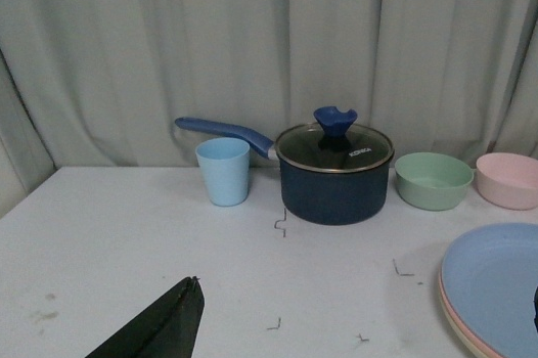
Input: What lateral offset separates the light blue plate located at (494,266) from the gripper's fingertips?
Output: 0.19 m to the right, roughly.
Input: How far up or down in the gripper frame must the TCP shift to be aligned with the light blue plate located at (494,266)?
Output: Move the gripper 0.24 m down.
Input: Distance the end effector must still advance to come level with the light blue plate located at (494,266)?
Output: The light blue plate located at (494,266): 0.29 m.
